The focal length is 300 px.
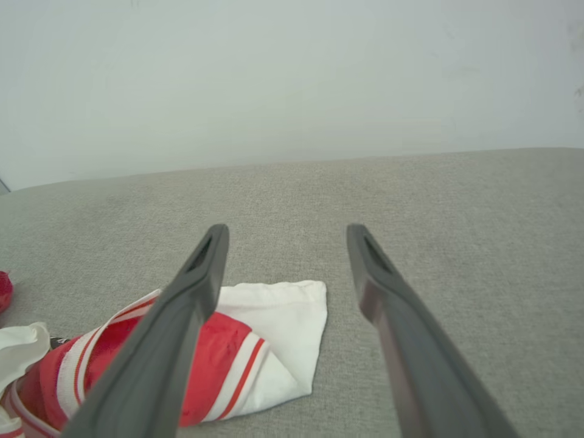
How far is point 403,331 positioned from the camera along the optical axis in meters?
0.072

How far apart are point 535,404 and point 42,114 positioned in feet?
3.091

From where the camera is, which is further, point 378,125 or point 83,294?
point 378,125

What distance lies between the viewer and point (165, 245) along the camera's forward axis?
1.051 feet

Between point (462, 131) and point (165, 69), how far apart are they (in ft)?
1.865

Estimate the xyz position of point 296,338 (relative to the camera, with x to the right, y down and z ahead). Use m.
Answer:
(0.003, 0.086, 0.214)

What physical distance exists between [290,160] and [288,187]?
10.37 inches

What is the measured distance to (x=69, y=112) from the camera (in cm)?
64.3

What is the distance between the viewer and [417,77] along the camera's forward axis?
19.72 inches

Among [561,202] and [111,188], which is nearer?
[561,202]

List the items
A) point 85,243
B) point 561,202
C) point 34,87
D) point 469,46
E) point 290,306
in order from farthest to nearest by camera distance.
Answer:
point 34,87 → point 469,46 → point 85,243 → point 561,202 → point 290,306

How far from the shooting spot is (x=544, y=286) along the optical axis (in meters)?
0.222

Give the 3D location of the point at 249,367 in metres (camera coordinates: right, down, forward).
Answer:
(-0.027, 0.094, 0.187)

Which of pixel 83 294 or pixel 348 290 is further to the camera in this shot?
pixel 83 294

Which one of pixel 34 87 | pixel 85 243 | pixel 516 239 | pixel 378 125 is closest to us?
pixel 516 239

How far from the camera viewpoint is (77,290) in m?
0.287

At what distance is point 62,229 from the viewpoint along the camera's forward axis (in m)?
0.385

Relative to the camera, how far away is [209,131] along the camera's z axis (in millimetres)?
620

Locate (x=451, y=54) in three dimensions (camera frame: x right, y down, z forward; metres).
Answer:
(0.257, -0.265, 0.473)

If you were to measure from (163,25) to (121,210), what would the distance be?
35.0 centimetres

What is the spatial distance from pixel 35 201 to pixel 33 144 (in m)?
0.354

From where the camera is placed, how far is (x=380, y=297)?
0.081m

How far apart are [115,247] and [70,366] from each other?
176 mm
